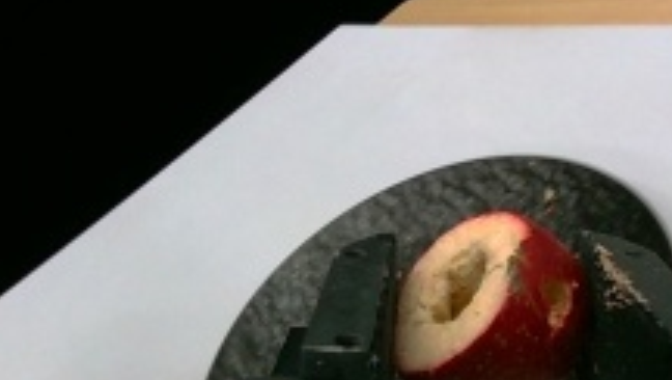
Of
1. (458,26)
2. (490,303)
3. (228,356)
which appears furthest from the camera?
(458,26)

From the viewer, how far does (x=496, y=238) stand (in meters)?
0.085

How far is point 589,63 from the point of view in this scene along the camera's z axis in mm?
395

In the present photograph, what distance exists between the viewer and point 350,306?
0.078m

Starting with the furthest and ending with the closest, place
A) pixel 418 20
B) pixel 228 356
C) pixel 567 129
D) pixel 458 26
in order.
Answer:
pixel 418 20 → pixel 458 26 → pixel 567 129 → pixel 228 356

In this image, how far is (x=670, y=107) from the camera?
324 millimetres

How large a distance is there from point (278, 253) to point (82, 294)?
0.182m

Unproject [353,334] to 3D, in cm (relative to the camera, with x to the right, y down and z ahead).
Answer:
(0.2, 1.6, 7.2)

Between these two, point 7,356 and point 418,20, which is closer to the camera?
point 7,356

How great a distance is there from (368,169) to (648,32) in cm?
19.1

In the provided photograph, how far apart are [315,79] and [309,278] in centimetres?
30.5

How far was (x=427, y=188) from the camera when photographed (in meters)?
0.344

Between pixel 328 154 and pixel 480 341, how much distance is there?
406 mm

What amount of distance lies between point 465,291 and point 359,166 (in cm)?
36.2

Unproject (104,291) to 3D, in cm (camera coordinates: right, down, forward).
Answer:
(-16.1, 7.2, 50.1)

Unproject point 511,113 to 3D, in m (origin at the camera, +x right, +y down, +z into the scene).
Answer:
(0.106, -0.046, 0.399)

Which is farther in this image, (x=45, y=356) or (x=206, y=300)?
(x=45, y=356)

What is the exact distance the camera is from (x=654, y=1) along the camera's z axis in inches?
17.56

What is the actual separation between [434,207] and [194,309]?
16.9 centimetres

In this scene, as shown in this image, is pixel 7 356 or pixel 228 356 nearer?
pixel 228 356

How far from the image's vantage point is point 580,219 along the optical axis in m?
0.274

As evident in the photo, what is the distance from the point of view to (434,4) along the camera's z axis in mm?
653

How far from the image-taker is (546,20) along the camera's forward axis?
0.509 meters
